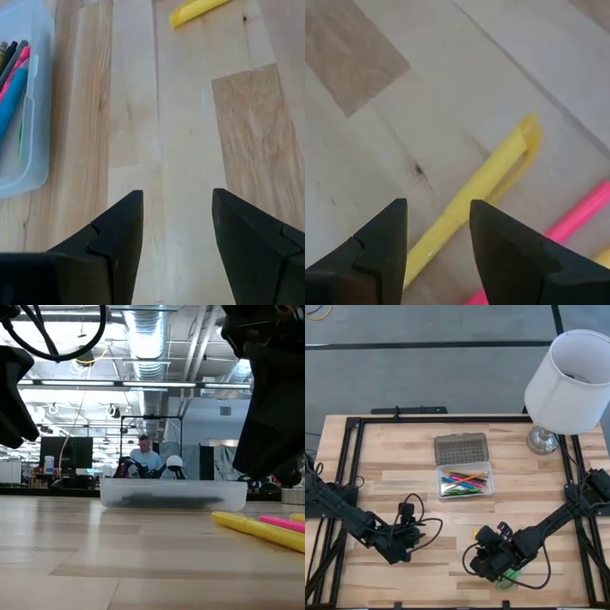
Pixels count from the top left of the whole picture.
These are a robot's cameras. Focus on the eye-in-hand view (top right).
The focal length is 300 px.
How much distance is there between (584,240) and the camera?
0.148 metres

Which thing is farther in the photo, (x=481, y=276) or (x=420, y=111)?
(x=420, y=111)

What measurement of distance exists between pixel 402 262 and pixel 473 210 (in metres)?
0.029

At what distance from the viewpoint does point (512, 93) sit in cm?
16.5

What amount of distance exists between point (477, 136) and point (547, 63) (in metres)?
0.054

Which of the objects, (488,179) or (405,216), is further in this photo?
(488,179)

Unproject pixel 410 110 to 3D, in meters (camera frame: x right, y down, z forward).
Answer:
(-0.026, -0.023, 0.164)

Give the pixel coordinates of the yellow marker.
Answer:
[478,194]

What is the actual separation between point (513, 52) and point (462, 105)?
4.1 cm

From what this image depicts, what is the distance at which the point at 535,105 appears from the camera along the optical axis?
0.163 metres

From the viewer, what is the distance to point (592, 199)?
0.150m

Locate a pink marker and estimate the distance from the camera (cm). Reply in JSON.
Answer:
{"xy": [575, 216], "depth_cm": 14.8}

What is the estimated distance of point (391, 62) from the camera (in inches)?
6.75

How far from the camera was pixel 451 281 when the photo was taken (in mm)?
144

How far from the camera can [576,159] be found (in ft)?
0.513

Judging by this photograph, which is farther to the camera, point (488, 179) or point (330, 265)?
point (488, 179)

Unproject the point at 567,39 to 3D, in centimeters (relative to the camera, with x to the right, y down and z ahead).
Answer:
(5.7, -6.0, 17.1)

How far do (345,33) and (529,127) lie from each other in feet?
0.397

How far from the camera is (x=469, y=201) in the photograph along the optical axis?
5.96 inches
